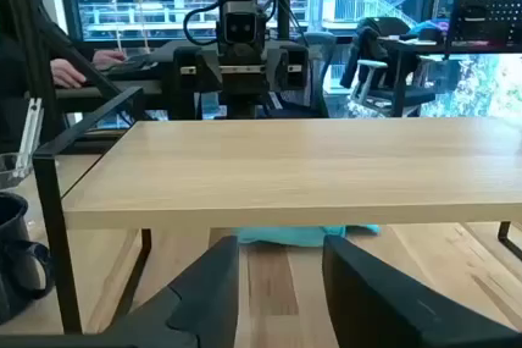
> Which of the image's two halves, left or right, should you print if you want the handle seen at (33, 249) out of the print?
Right.
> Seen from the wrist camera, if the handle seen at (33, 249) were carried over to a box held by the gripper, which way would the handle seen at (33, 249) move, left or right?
Right.
